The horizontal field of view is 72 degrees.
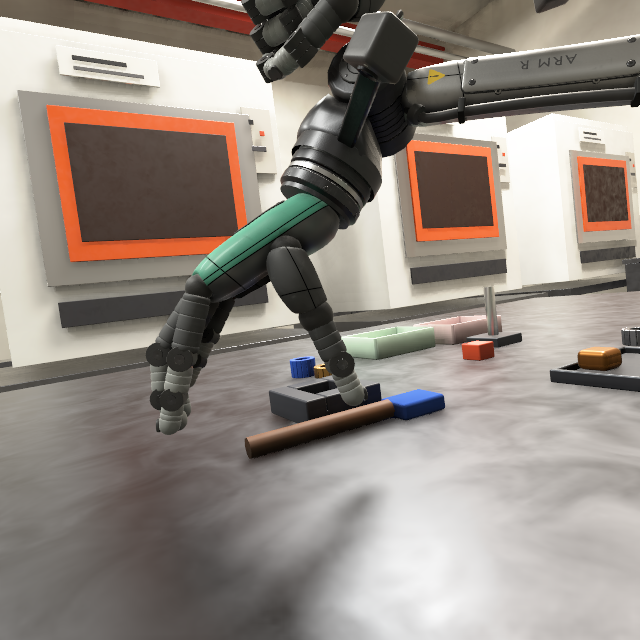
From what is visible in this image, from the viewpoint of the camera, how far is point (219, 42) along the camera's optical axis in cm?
478.5

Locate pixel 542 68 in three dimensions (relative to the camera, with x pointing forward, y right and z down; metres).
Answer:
(0.255, 0.129, -0.146)

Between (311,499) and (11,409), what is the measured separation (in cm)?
61.2

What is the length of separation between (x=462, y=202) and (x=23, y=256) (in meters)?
1.909

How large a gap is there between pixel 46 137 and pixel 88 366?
733 mm

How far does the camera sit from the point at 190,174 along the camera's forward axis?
1.547 metres

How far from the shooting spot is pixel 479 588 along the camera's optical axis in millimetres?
157

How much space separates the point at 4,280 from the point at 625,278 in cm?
352.0

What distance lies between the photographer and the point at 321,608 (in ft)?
0.514

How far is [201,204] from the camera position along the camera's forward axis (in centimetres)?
156.5

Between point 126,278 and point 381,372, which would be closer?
point 381,372

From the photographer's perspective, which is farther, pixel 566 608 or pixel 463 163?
pixel 463 163

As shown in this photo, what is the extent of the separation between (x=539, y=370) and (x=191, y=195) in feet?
4.478

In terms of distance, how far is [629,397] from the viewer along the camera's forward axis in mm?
350

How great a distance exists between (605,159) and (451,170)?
1503 millimetres

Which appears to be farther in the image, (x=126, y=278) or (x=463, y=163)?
(x=463, y=163)

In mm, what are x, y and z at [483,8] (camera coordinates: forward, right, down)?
(4964, 1850, -3525)

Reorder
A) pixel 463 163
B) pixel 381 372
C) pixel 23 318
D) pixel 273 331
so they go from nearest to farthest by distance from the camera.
1. pixel 381 372
2. pixel 23 318
3. pixel 273 331
4. pixel 463 163

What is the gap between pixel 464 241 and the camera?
2.264 meters

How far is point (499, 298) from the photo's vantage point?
2.509 m

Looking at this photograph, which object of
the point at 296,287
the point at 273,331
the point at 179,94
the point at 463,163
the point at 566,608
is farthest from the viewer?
the point at 463,163

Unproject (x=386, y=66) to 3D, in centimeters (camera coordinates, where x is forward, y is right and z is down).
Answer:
(20.1, 3.0, -11.6)

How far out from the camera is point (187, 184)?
1541mm
